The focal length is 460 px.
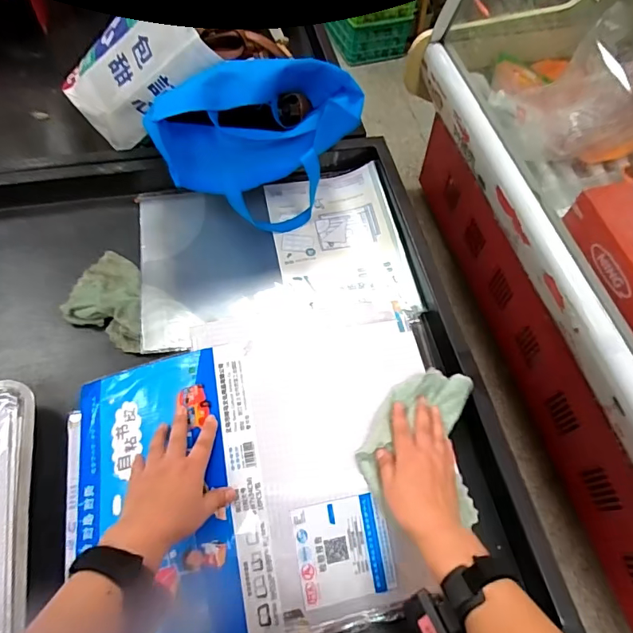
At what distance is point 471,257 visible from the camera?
1458mm

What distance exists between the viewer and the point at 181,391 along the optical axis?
58.5 centimetres

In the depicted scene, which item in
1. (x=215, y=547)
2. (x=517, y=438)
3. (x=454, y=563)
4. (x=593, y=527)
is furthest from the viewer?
(x=517, y=438)

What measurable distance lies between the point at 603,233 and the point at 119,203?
0.943 m

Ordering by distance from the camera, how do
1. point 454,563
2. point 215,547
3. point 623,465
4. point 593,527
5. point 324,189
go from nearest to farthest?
point 454,563
point 215,547
point 324,189
point 623,465
point 593,527

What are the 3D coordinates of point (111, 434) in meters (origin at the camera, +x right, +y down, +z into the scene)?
(-0.260, 0.150, 0.585)

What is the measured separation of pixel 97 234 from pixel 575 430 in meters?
1.184

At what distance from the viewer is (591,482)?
3.838 feet

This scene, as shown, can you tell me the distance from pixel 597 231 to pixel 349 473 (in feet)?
2.546

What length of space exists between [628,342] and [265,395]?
28.47 inches

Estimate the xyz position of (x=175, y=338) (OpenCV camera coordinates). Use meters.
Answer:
(-0.202, 0.032, 0.664)

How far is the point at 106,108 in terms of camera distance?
0.721 meters

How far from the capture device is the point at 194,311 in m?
0.698

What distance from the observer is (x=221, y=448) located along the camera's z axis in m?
0.548

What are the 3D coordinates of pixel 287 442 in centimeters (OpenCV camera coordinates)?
(-3.5, 15.3, 56.2)

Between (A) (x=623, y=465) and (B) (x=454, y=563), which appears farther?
(A) (x=623, y=465)

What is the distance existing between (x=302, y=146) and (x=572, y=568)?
4.007 feet

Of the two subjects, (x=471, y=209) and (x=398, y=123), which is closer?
(x=471, y=209)

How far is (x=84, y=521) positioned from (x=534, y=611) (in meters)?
0.487

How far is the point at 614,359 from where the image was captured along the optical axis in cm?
87.5

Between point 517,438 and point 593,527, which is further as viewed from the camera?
point 517,438

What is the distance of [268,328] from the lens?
0.642 metres

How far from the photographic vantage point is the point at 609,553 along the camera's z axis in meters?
1.132
